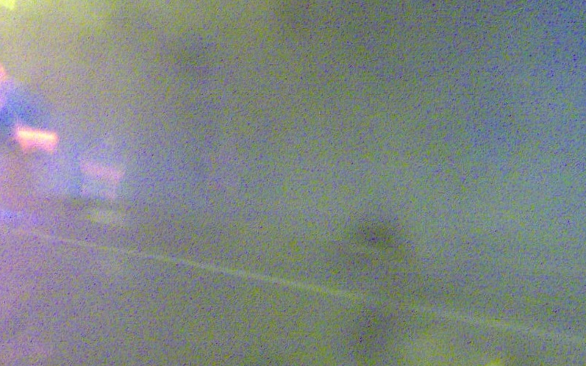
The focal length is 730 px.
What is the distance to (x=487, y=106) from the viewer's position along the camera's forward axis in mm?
6678

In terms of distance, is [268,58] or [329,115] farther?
[268,58]

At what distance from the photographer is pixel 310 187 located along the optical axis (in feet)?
25.7

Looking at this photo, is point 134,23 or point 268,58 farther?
point 134,23

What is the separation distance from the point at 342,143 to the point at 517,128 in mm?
1852

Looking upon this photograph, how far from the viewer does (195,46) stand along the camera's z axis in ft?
29.2

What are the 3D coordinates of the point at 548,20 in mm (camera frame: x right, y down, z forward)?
(2175, -1346, 6278)

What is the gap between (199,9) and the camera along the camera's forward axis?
873cm

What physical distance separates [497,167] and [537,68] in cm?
90

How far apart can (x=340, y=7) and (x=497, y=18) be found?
1690 millimetres

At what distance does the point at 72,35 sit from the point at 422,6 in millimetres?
5621

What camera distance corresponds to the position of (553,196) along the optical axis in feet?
20.8

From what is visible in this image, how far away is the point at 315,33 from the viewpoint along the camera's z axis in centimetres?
770

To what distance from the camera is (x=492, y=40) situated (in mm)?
6591

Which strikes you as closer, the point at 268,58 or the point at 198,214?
the point at 268,58

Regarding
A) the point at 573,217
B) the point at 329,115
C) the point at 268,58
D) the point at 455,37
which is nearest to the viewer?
the point at 573,217

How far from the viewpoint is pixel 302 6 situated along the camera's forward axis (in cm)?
780

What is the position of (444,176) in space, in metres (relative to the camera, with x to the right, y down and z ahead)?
(1.38, -0.07, 6.86)

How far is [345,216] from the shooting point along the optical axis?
24.6ft

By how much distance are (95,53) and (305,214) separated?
14.1 ft

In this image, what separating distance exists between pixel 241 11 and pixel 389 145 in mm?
2484

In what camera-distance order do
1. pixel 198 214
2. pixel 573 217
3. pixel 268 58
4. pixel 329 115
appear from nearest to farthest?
1. pixel 573 217
2. pixel 329 115
3. pixel 268 58
4. pixel 198 214

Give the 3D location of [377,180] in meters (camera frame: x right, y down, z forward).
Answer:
(0.83, -0.03, 7.39)
